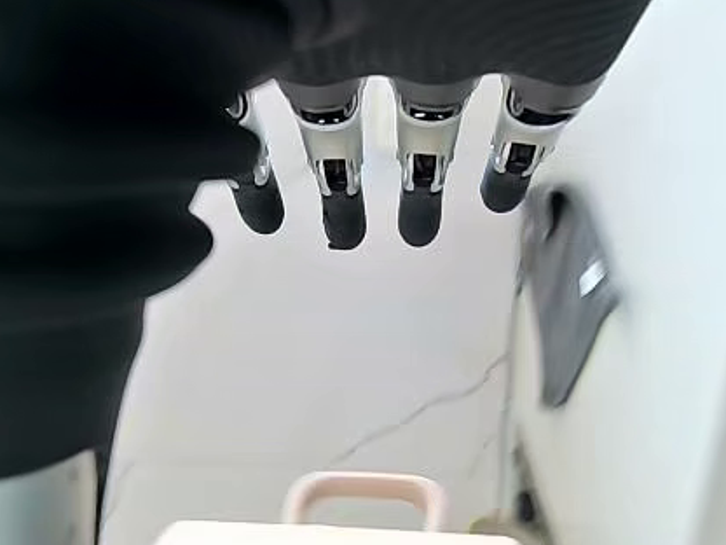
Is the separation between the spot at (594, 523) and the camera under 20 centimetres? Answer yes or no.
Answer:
no
